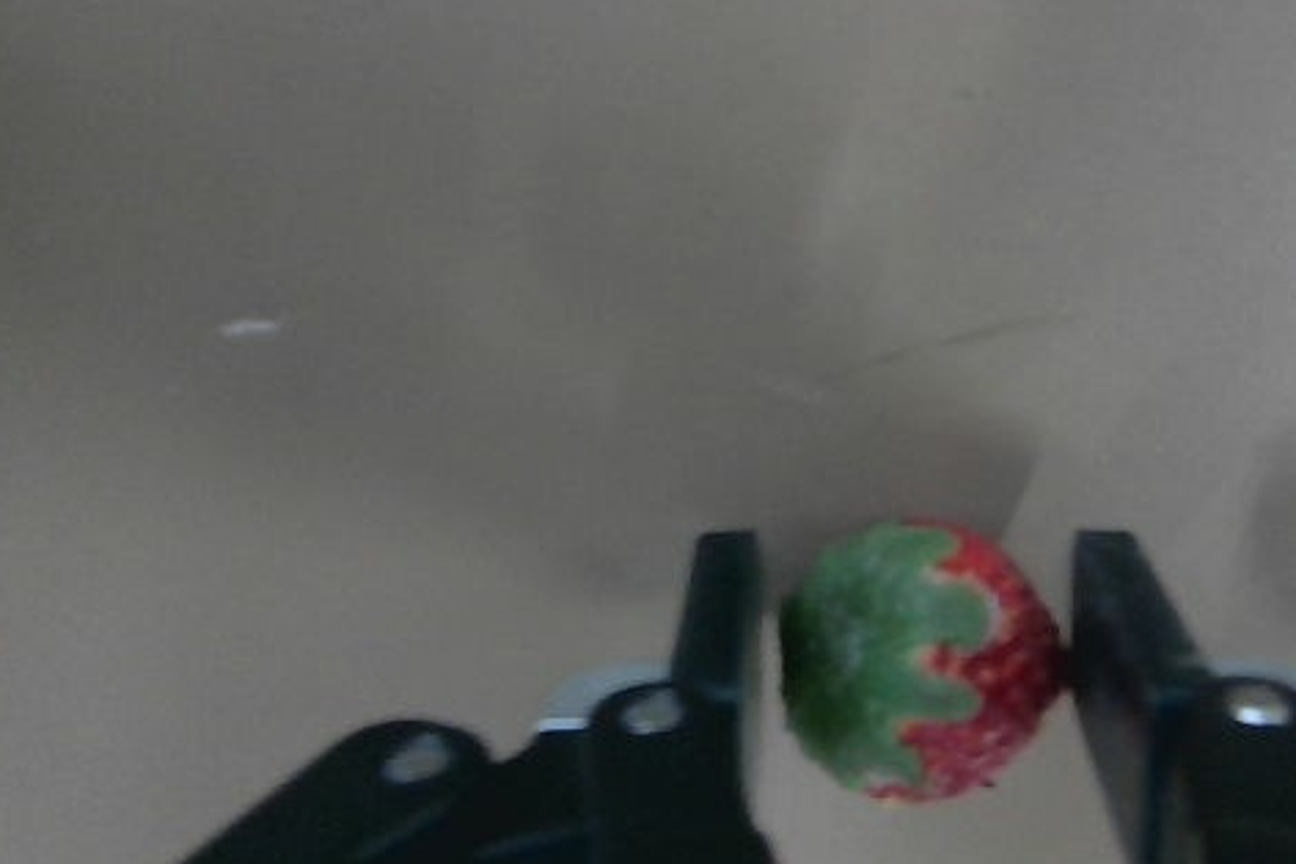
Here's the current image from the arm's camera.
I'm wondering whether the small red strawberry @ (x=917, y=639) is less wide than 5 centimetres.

Yep.

